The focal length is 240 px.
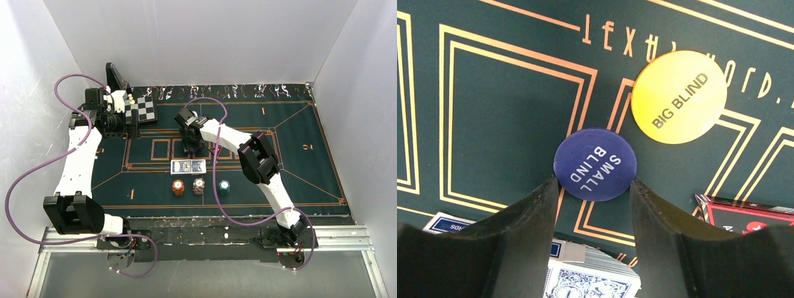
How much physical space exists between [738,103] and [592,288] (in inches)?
5.85

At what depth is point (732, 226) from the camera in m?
0.15

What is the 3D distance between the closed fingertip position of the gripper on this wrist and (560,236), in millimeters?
52

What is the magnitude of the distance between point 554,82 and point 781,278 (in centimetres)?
11.6

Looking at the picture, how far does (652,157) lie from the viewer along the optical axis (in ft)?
0.47

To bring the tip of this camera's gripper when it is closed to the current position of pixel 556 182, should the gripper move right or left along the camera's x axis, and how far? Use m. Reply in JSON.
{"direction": "left", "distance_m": 0.021}

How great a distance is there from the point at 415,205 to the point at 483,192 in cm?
5.1

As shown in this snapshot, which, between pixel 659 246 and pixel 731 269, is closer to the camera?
pixel 731 269

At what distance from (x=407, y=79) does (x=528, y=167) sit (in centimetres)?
7.8

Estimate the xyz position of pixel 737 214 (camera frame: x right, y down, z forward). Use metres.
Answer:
(0.088, 0.039, 0.149)

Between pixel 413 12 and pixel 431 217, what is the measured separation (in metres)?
0.13

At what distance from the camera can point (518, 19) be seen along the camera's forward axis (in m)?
0.11

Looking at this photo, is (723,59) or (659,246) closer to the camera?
(659,246)

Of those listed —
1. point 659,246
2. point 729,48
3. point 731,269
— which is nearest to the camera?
point 731,269

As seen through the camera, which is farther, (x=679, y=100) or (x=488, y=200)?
(x=488, y=200)

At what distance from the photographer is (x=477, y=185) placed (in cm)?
15.5

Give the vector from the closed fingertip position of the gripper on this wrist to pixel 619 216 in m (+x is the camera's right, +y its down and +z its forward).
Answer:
(0.018, 0.023, 0.013)

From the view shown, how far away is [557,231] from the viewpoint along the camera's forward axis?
0.557 feet

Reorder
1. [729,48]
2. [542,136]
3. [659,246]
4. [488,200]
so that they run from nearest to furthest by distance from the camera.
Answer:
[659,246]
[729,48]
[542,136]
[488,200]

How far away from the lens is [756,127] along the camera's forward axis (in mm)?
132

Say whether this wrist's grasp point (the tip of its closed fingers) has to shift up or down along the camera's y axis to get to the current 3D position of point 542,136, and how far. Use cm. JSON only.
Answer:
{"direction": "up", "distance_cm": 2.8}

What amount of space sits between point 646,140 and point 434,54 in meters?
0.12

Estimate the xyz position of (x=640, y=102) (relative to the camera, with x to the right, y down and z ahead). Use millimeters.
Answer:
(23, -25, 125)

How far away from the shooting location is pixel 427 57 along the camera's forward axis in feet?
0.40

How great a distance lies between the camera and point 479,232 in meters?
0.07

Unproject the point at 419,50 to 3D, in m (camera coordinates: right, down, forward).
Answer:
(-0.088, -0.050, 0.121)

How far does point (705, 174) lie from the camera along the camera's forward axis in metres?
0.15
